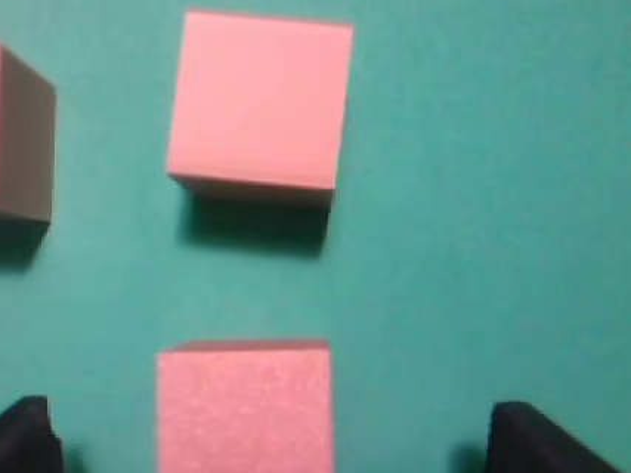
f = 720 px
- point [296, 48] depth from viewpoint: 12.9 cm
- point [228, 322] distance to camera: 15.5 cm
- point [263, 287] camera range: 15.5 cm
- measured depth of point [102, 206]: 15.7 cm
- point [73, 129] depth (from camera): 15.8 cm
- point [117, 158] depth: 15.7 cm
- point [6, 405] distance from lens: 15.4 cm
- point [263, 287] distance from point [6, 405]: 6.1 cm
